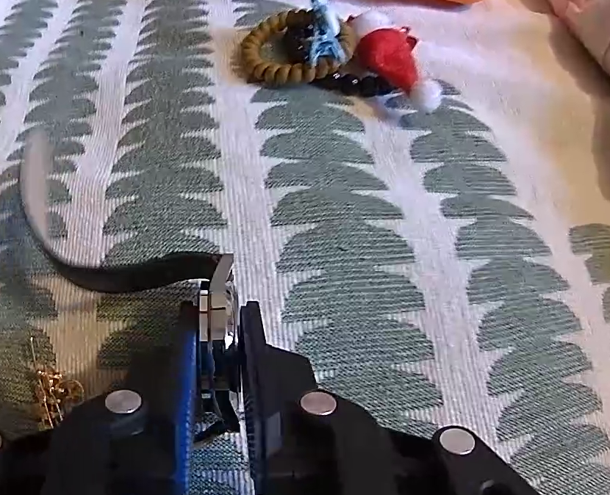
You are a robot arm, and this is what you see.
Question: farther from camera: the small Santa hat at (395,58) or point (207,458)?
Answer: small Santa hat at (395,58)

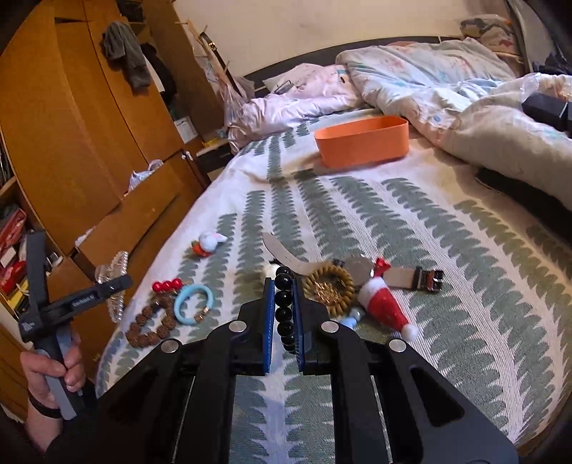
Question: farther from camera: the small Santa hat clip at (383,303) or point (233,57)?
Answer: point (233,57)

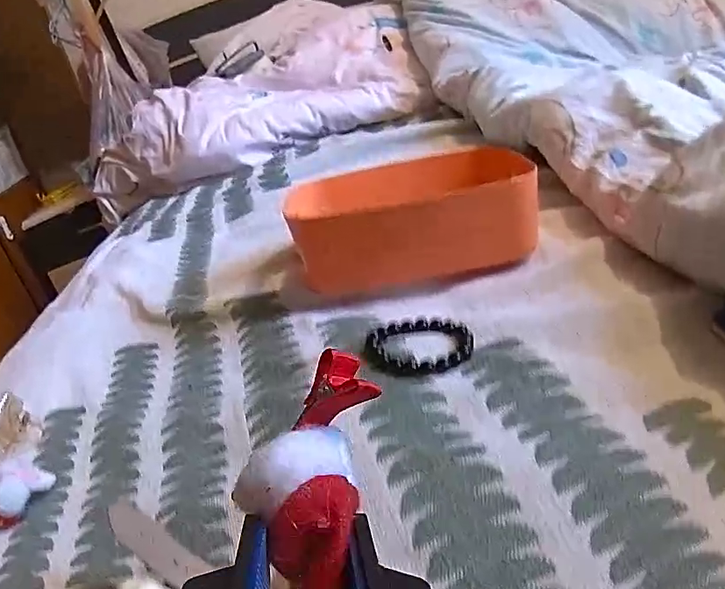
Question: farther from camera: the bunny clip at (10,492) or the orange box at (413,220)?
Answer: orange box

